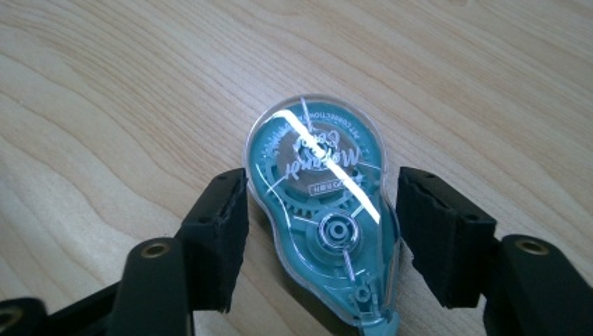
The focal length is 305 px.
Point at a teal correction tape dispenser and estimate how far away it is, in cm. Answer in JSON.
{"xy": [322, 210], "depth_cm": 10.1}
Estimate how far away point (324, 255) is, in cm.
9.7
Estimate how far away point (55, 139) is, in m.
0.12
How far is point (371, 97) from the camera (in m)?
0.13
